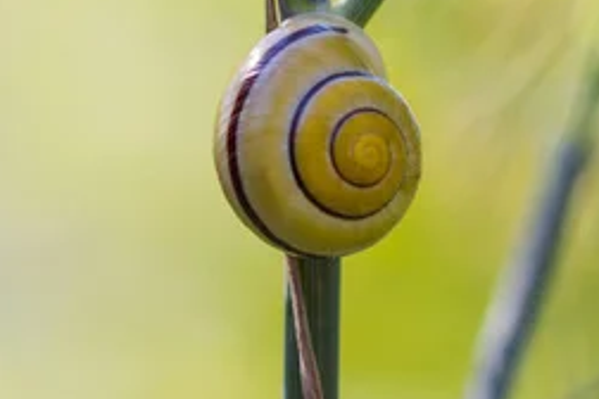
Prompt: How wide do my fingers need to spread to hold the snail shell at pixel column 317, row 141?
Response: 1.8cm

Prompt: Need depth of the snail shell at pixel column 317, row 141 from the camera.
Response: 20.8cm

